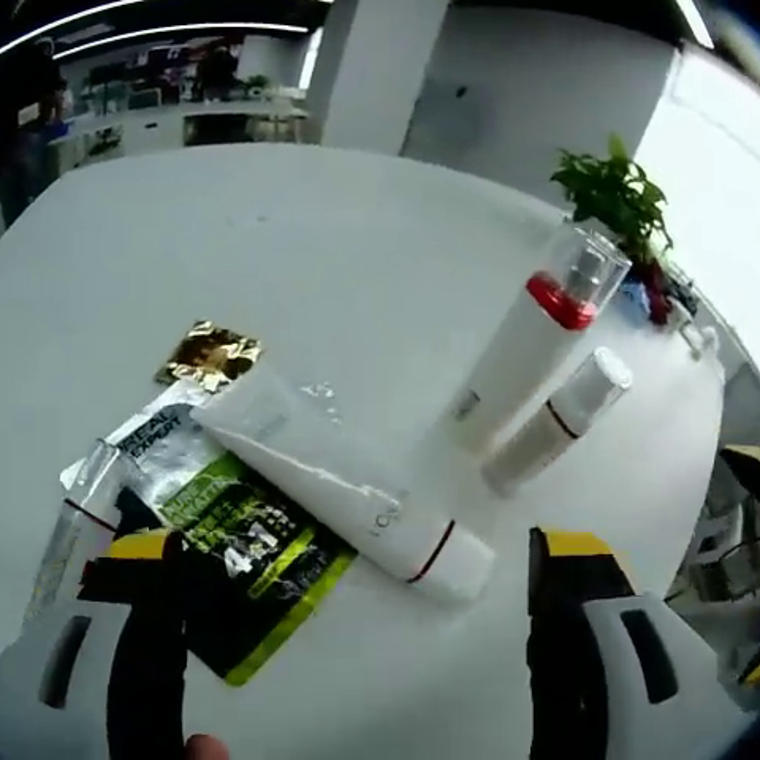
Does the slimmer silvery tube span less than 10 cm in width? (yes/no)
Yes.

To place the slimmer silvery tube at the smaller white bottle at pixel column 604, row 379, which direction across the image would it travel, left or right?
right

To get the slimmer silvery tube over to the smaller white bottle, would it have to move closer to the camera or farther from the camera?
closer

